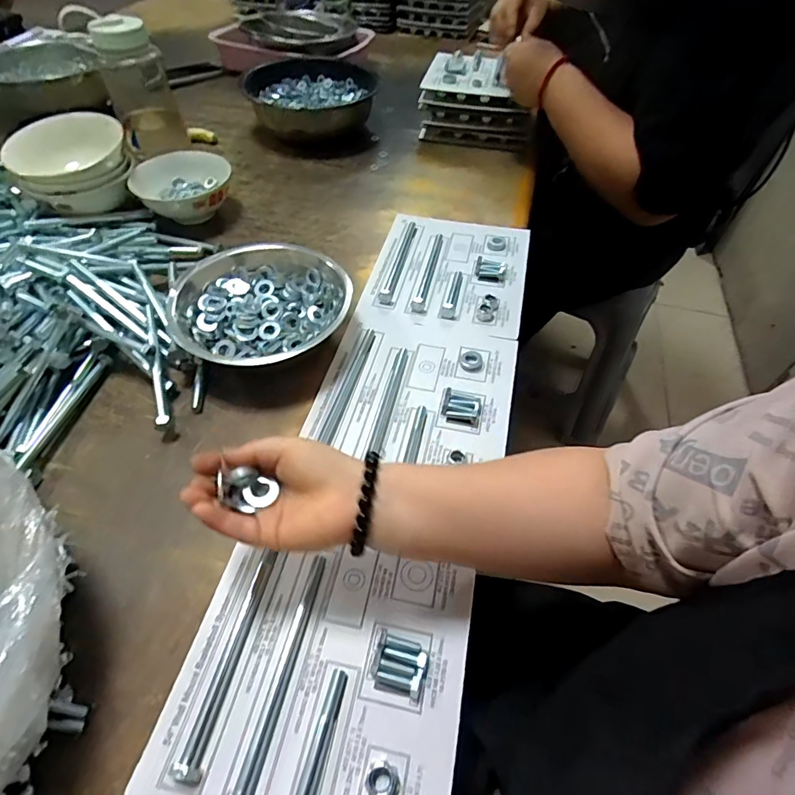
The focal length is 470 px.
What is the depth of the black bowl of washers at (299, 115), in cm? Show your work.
Edges: (243, 88), (376, 88)
True size ≈ 24.1 cm
Size in the image = 376 − 243 = 133 px
Depth = focal length × true size / size in the image = 470 × 24.1 / 133 = 85.2 cm
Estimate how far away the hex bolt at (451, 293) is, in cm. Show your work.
Edges: (456, 272), (446, 319)
True size ≈ 5.8 cm
Size in the image = √((456 − 446)² + (319 − 272)²) = 48 px
Depth = focal length × true size / size in the image = 470 × 5.8 / 48 = 56.8 cm
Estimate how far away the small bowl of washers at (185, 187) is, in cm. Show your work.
Edges: (127, 184), (230, 184)
True size ≈ 14.4 cm
Size in the image = 230 − 127 = 103 px
Depth = focal length × true size / size in the image = 470 × 14.4 / 103 = 65.7 cm
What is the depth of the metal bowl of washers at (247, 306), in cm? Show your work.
Edges: (165, 306), (350, 306)
True size ≈ 19.7 cm
Size in the image = 350 − 165 = 185 px
Depth = focal length × true size / size in the image = 470 × 19.7 / 185 = 50.0 cm
